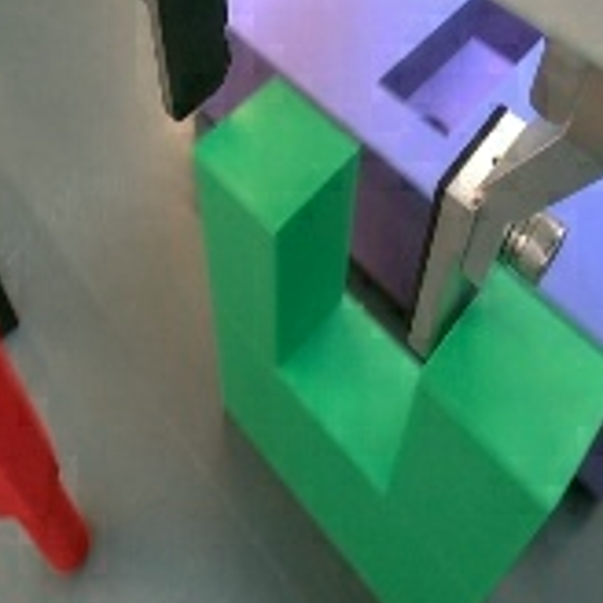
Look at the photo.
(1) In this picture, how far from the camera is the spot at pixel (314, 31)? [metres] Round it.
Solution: Approx. 0.24 m
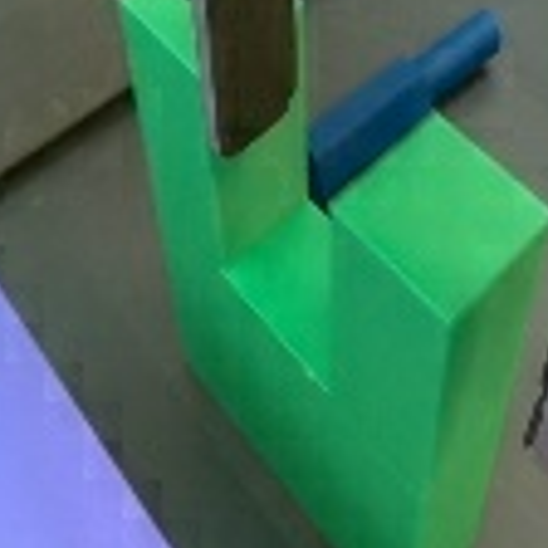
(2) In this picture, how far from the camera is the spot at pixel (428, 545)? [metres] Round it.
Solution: Approx. 0.18 m
